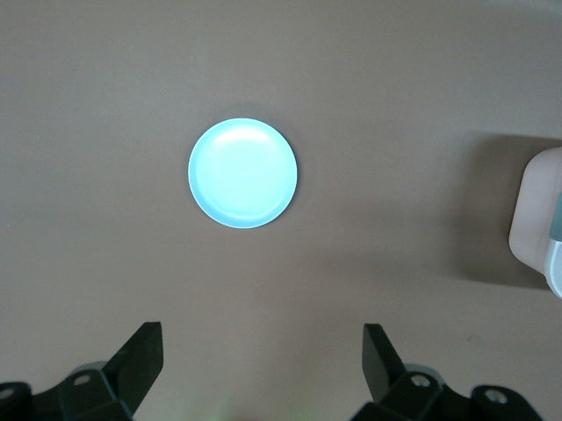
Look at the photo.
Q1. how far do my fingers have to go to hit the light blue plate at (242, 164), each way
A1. left by 61 mm; up by 110 mm; forward by 430 mm

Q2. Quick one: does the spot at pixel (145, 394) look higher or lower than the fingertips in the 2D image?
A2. lower

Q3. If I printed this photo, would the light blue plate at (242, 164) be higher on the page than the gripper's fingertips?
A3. yes

